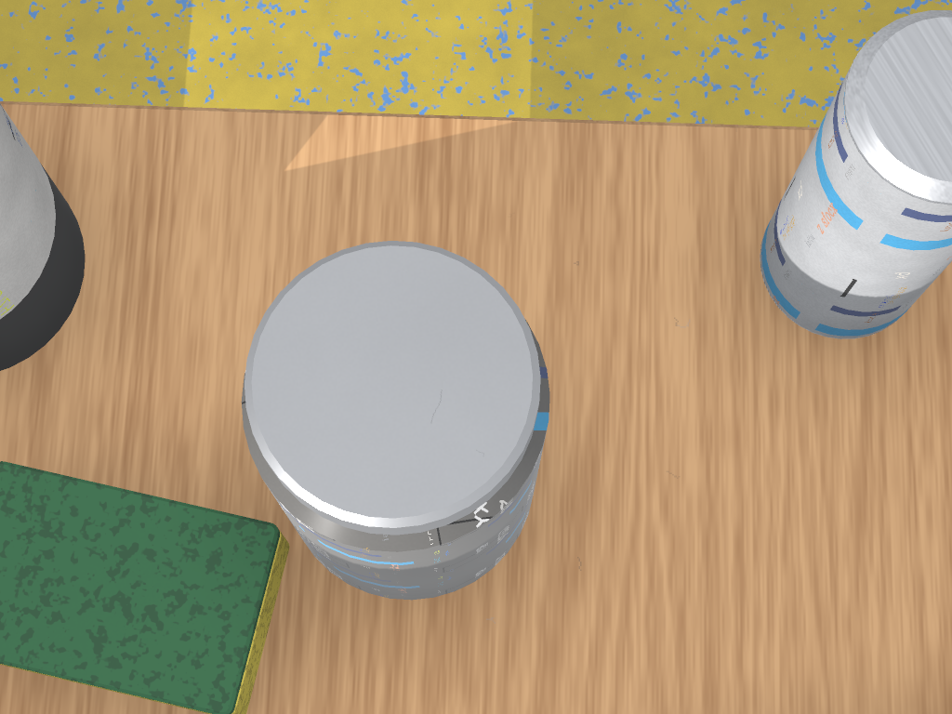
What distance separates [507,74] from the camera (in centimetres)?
127.2

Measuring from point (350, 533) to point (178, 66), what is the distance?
36.68 inches

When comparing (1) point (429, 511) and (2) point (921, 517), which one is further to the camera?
(2) point (921, 517)

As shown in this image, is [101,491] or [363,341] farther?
[101,491]

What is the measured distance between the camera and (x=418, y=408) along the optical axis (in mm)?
394

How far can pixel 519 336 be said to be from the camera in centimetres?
39.9

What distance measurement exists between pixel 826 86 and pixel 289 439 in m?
0.961

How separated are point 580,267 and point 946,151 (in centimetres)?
15.8

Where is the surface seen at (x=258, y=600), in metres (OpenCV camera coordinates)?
(-0.064, 0.071, 0.478)

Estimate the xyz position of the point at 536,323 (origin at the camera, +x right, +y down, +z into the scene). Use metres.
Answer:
(0.020, -0.011, 0.535)

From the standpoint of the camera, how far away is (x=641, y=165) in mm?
549

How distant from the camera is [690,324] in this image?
535 mm

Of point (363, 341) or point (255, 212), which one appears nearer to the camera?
point (363, 341)

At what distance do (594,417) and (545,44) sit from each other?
79.7 cm

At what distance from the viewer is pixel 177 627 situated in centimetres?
47.6

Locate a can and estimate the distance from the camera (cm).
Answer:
[871, 190], 42.0 cm

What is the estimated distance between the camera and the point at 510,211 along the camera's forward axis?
0.545 meters

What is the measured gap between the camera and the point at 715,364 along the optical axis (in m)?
0.531
